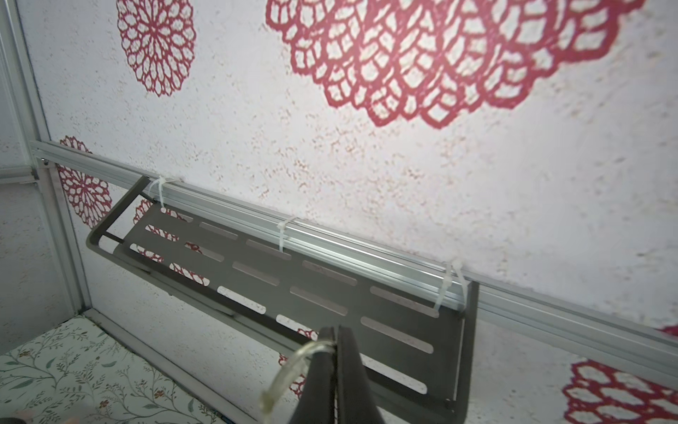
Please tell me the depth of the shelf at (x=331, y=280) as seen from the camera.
The distance between the lens and the shelf at (x=331, y=280) is 28.6 centimeters.
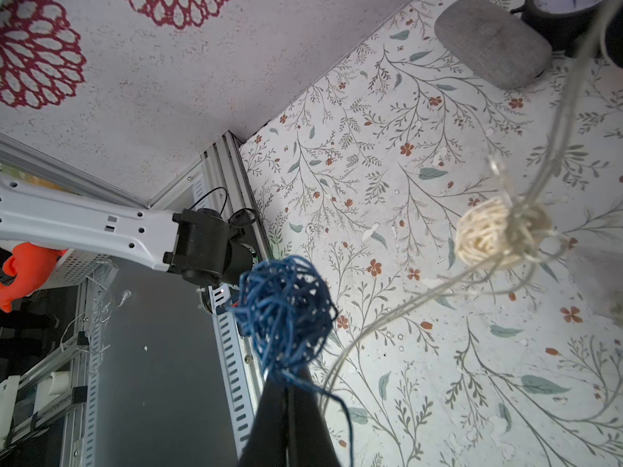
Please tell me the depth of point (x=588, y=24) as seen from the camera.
The distance between the lens and point (x=588, y=24) is 31.0 centimeters.
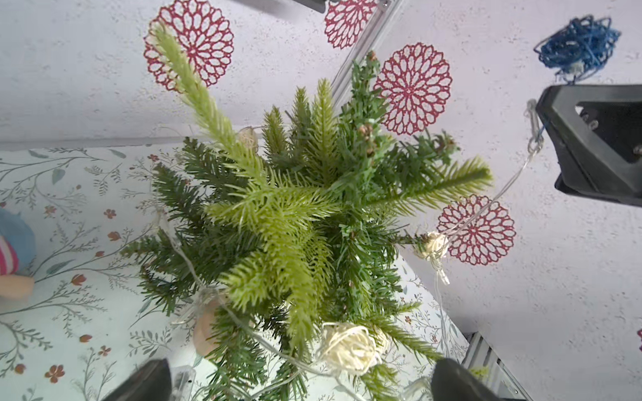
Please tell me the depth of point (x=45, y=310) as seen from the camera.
The distance between the lens and point (x=45, y=310) is 30.8 centimeters.
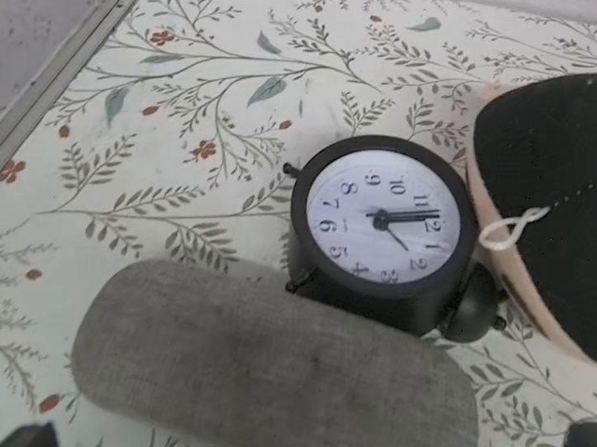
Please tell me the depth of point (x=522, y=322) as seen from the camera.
The distance between the lens and point (x=522, y=322) is 26.2 centimeters.
